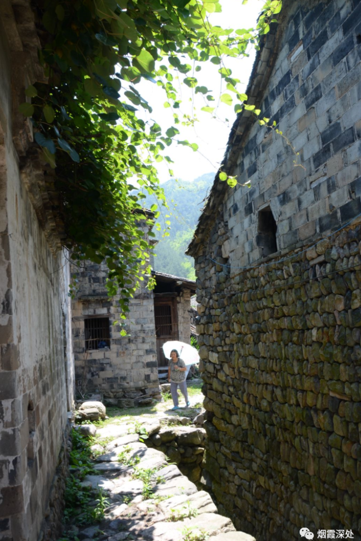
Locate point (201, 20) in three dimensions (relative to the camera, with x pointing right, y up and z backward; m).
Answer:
(0.12, 1.47, -2.62)

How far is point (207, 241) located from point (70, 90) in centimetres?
448

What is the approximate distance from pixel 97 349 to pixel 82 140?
9687 mm

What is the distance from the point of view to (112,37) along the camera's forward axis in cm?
230

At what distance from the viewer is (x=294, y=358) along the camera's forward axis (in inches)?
180

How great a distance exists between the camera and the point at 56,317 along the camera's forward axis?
18.6ft

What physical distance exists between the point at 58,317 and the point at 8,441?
13.2 feet

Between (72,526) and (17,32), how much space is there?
397 cm

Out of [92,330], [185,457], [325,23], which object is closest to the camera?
[325,23]

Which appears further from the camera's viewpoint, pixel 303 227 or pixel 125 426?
pixel 125 426

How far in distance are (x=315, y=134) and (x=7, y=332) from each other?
131 inches

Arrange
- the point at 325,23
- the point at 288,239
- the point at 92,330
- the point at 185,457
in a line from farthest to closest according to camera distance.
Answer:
1. the point at 92,330
2. the point at 185,457
3. the point at 288,239
4. the point at 325,23

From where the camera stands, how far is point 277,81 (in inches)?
193

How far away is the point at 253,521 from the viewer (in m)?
5.55

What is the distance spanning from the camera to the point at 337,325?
12.7ft

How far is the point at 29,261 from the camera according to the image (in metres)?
3.22

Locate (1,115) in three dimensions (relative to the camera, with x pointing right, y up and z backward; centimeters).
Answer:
(-90, 78, -222)

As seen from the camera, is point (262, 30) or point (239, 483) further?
point (239, 483)

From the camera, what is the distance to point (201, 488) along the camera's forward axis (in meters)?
7.58

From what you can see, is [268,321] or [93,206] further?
[268,321]

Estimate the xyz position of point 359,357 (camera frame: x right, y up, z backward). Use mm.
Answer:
(1433, -696, -3549)

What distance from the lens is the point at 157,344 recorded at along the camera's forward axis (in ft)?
53.5

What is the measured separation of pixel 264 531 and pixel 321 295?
3.09m
